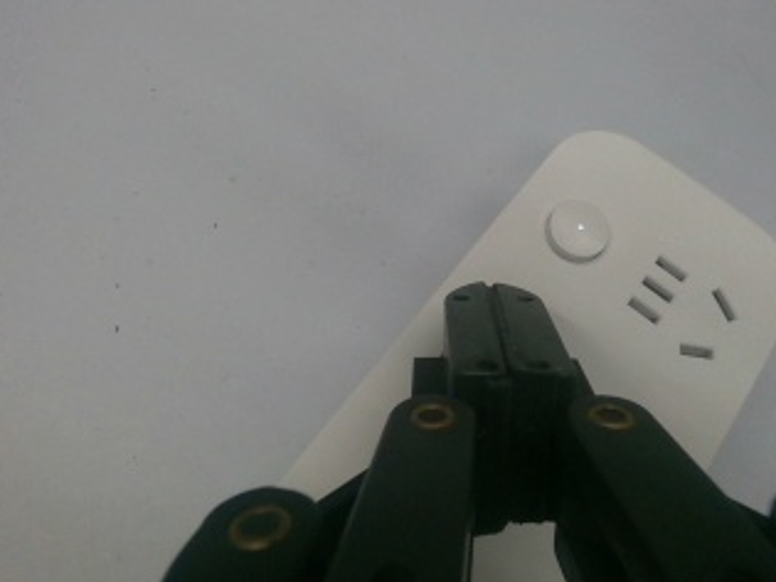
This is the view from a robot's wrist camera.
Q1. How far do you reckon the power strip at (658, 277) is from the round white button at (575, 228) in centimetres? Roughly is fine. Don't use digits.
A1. Two centimetres

